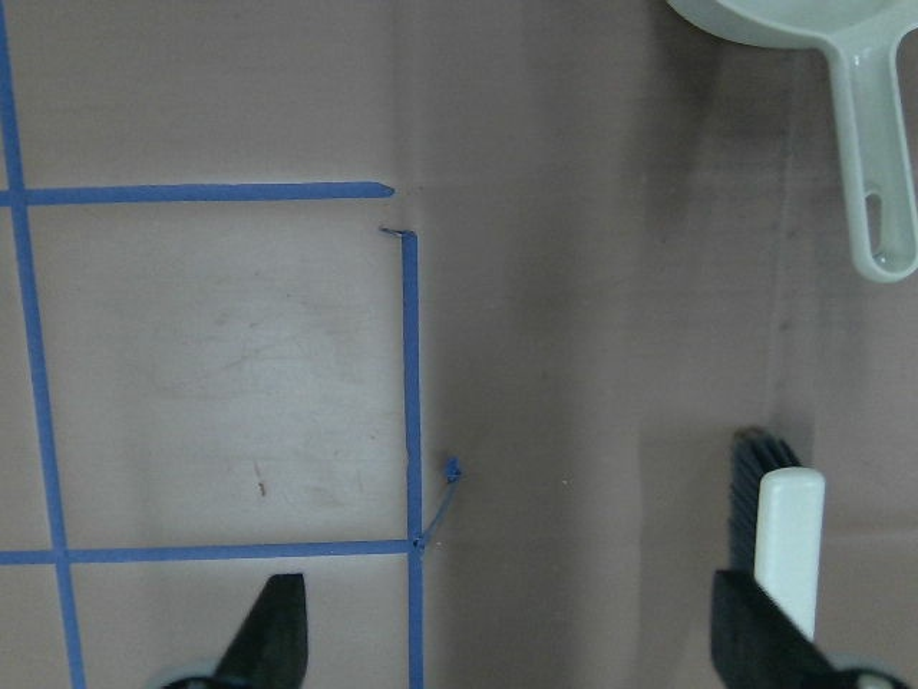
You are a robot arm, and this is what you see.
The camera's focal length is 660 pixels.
axial distance tip to the white dustpan: 0.219 m
the white dustpan left-right relation to gripper: right
Up/down to aim the fingers at the white dustpan (camera frame): up
